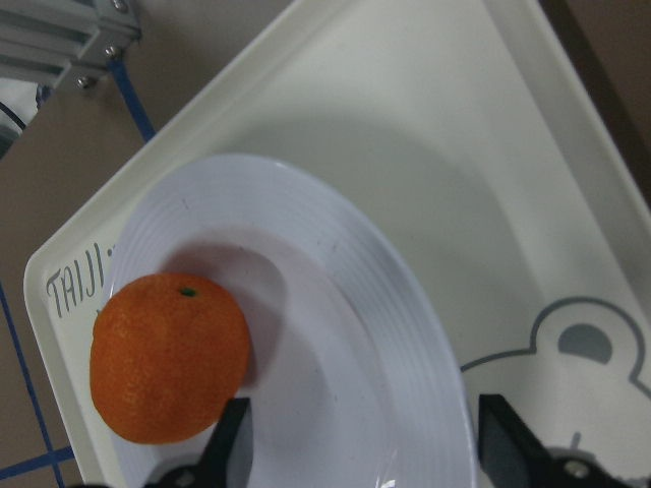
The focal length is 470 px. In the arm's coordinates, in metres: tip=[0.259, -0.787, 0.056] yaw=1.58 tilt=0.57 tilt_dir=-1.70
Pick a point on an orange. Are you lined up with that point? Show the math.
Orange: at (170, 350)
Spot straight below the gripper: (396, 389)
Error right in the image: about -0.083 m
Error up in the image: about 0.015 m
Image right, in the arm's axes = (cos(yaw), sin(yaw)) = (cos(1.58), sin(1.58)) = (-0.009, 1.000)
Image up, in the arm's axes = (-sin(yaw), cos(yaw)) = (-1.000, -0.009)
Move = error right * image right + error up * image up = -0.083 * (-0.009, 1.000) + 0.015 * (-1.000, -0.009) = (-0.014, -0.083) m
Target = tip + move = (0.259, -0.787) + (-0.014, -0.083) = (0.245, -0.870) m
Length of the move = sqrt((-0.014)^2 + (-0.083)^2) = 0.084 m
Lined up (within 0.02 m)? 0.084 >= 0.02, so no
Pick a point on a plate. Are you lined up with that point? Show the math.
Plate: at (353, 385)
Spot straight below the gripper: (396, 389)
Error right in the image: about -0.031 m
Error up in the image: about -0.010 m
Image right, in the arm's axes = (cos(yaw), sin(yaw)) = (cos(1.58), sin(1.58)) = (-0.009, 1.000)
Image up, in the arm's axes = (-sin(yaw), cos(yaw)) = (-1.000, -0.009)
Move = error right * image right + error up * image up = -0.031 * (-0.009, 1.000) + (-0.010) * (-1.000, -0.009) = (0.010, -0.031) m
Target = tip + move = (0.259, -0.787) + (0.010, -0.031) = (0.269, -0.818) m
Length of the move = sqrt(0.010^2 + (-0.031)^2) = 0.033 m
Lined up (within 0.02 m)? 0.033 >= 0.02, so no
